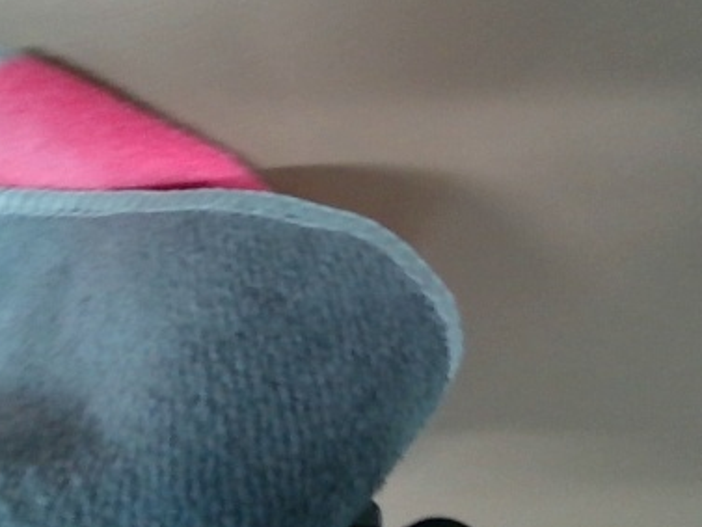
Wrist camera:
Between pixel (x=151, y=114) and pixel (x=183, y=498), the one closer to the camera is pixel (x=183, y=498).
Between pixel (x=434, y=211) and pixel (x=445, y=367), the one closer to the camera is pixel (x=445, y=367).
Between pixel (x=291, y=17) and pixel (x=382, y=412), the one closer to the camera is pixel (x=382, y=412).
Pixel (x=257, y=224) has a depth from the camera of 129 mm.
Going straight from pixel (x=151, y=114) to pixel (x=445, y=367) covers 88 mm.
